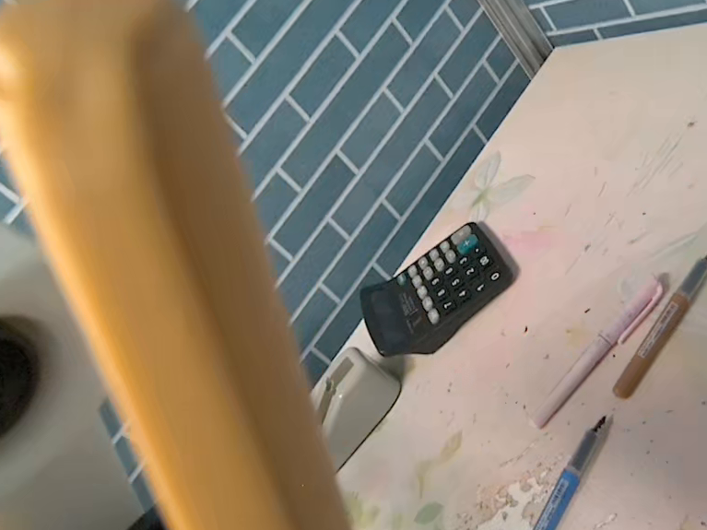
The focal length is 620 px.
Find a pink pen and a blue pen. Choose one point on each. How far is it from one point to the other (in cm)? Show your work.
Pink pen: at (642, 302), depth ≈ 46.2 cm
Blue pen: at (587, 448), depth ≈ 42.2 cm
Gap in the image plane ≈ 10.6 cm
Depth gap = 46.2 − 42.2 = 4.0 cm
Distance = √(gap in the image plane² + depth gap²) = √(10.6² + 4.0²) = 11.3 cm
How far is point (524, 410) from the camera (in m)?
0.485
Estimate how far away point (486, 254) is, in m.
0.609
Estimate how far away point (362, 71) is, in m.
0.729
